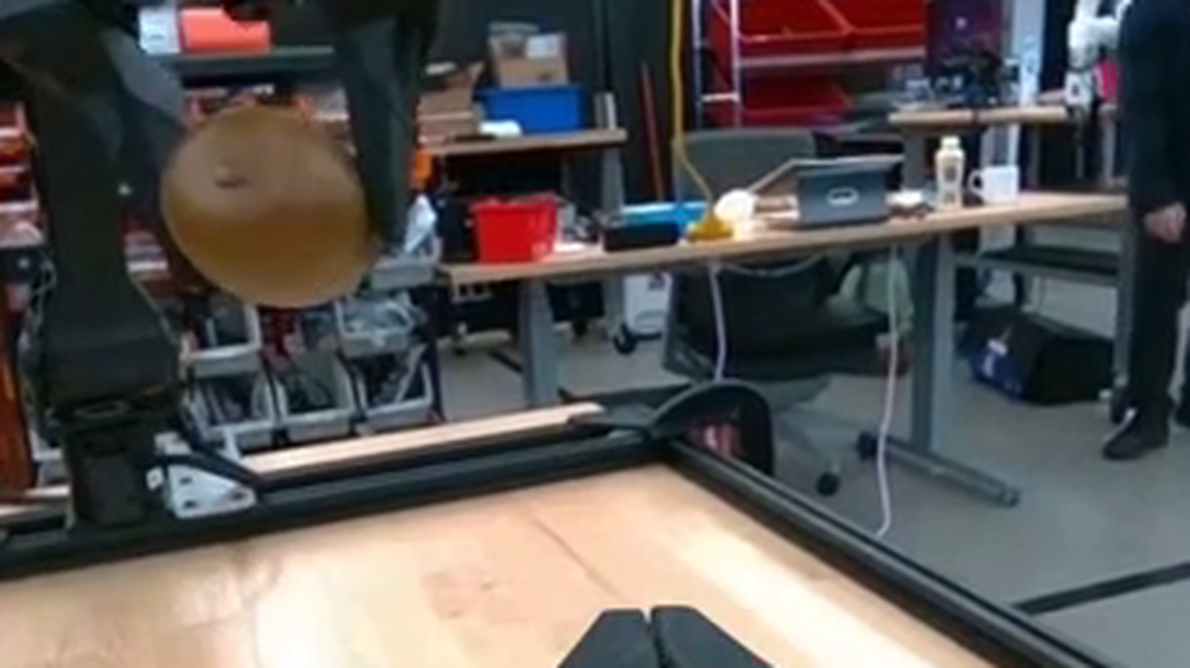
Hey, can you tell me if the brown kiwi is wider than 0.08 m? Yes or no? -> No
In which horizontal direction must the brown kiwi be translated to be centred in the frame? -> Right
